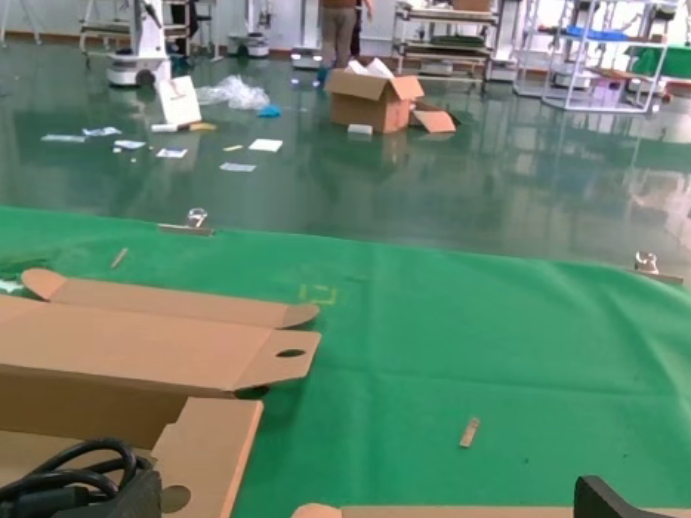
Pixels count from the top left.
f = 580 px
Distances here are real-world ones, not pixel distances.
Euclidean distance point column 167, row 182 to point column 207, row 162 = 36 cm
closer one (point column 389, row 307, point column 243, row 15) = point column 389, row 307
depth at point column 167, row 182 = 281 cm
